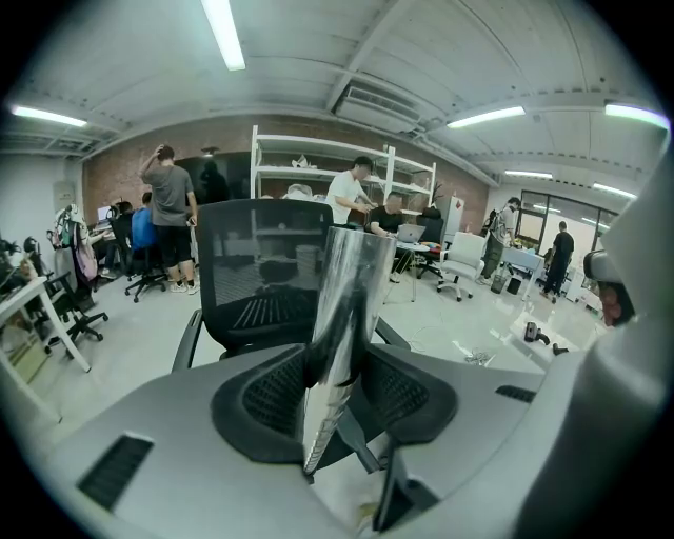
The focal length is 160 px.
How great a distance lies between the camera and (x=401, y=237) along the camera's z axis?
160.2 cm

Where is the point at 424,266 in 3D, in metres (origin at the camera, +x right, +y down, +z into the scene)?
(1.639, -0.001, 2.721)

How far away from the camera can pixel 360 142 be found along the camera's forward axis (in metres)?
2.58

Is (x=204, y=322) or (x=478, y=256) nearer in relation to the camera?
(x=204, y=322)

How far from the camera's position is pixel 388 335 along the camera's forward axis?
42.0 cm

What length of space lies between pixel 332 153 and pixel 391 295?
241.3 cm

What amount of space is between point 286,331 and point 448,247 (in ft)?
9.59

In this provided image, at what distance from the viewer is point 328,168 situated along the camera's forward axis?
2590 mm

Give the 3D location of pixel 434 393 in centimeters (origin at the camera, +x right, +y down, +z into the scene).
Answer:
(3.5, 4.5, 4.3)

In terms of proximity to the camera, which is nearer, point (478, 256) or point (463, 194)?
point (478, 256)

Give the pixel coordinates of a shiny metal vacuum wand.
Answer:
(349, 305)

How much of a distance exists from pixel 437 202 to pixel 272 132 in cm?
373.4

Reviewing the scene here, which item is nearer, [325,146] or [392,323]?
[392,323]

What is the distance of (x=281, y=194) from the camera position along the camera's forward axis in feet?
8.19

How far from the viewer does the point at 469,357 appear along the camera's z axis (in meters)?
1.03

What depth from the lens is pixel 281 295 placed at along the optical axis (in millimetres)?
549

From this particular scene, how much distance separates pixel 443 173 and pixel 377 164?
2.11 meters

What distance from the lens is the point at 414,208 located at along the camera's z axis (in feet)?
11.12
